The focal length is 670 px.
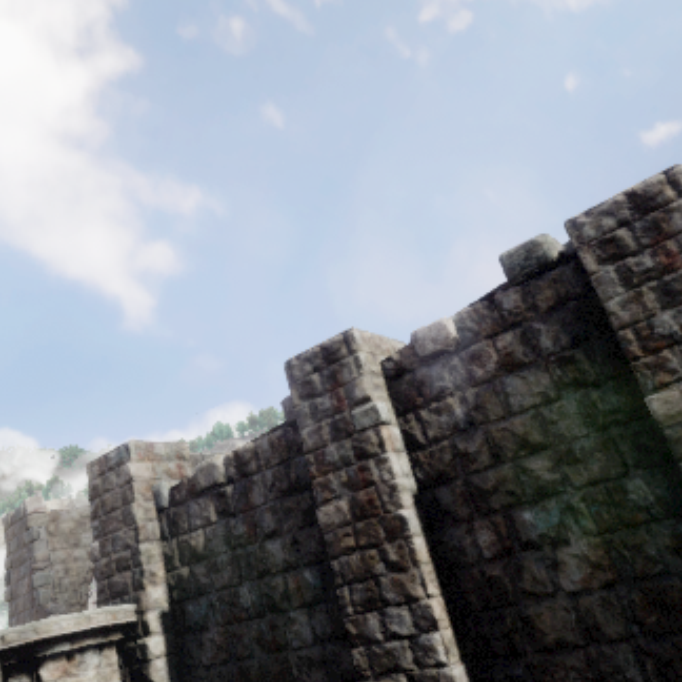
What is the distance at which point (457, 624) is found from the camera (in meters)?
7.82

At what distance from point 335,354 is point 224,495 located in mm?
3154

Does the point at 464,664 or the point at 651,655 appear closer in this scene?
the point at 651,655

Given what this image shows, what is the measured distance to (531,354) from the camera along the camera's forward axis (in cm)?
771

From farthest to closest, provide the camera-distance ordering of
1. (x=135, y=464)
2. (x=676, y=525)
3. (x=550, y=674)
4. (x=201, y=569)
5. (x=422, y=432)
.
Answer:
(x=135, y=464), (x=201, y=569), (x=422, y=432), (x=550, y=674), (x=676, y=525)

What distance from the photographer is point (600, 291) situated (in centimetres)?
691

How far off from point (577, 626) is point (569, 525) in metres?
0.96

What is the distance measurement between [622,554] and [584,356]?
2.01 m

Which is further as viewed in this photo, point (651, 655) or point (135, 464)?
point (135, 464)

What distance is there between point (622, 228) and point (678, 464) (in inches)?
93.3

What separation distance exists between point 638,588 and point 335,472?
362 centimetres

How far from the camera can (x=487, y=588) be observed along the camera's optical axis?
7677mm

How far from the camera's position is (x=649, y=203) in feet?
22.1

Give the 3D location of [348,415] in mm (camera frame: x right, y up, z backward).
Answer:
(103, -931, -8693)

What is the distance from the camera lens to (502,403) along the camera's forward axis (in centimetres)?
785

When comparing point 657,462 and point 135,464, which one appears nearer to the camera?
point 657,462

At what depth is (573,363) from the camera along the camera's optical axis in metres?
7.40

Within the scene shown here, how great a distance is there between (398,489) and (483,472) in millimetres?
1004

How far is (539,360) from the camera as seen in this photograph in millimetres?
7637

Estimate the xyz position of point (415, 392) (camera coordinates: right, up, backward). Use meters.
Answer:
(0.95, -0.63, -8.59)

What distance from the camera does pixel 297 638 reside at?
9.21 meters

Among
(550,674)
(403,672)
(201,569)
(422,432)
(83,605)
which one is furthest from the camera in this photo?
(83,605)

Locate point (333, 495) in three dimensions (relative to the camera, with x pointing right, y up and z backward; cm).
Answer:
(-8, -192, -867)
